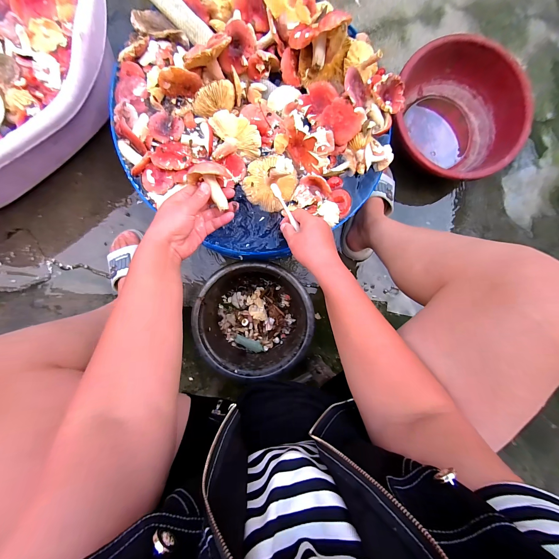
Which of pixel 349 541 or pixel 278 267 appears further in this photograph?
pixel 278 267

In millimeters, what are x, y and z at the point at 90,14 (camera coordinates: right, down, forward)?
(-343, -483, 442)

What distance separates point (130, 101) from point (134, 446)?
588 millimetres

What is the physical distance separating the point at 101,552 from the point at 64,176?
2.756 feet

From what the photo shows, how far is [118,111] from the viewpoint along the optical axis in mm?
478

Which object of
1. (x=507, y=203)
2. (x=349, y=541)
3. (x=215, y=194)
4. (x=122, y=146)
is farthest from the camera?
(x=507, y=203)

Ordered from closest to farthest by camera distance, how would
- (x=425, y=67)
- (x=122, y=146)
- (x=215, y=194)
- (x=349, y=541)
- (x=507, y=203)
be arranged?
(x=349, y=541) < (x=215, y=194) < (x=122, y=146) < (x=425, y=67) < (x=507, y=203)

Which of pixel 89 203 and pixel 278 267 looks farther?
pixel 89 203

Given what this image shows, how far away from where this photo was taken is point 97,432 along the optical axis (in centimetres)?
21.8

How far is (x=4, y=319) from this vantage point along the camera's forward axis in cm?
65.4

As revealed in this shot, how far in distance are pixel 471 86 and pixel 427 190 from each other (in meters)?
0.321

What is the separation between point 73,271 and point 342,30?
832 mm

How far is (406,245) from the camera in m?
0.421

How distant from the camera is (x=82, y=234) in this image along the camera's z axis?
672 mm

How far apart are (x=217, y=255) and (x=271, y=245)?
257 millimetres

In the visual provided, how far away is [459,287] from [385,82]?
44.2 cm

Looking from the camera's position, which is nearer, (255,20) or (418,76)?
(255,20)

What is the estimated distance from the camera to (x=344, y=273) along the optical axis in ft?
1.172

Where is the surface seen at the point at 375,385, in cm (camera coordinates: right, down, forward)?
(12.1, 13.3, 30.6)

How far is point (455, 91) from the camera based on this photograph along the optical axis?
2.388ft

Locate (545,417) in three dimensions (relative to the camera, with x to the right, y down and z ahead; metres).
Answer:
(0.818, 0.422, 0.746)

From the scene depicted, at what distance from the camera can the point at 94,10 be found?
44.6 centimetres

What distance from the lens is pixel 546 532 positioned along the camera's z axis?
15.4 centimetres
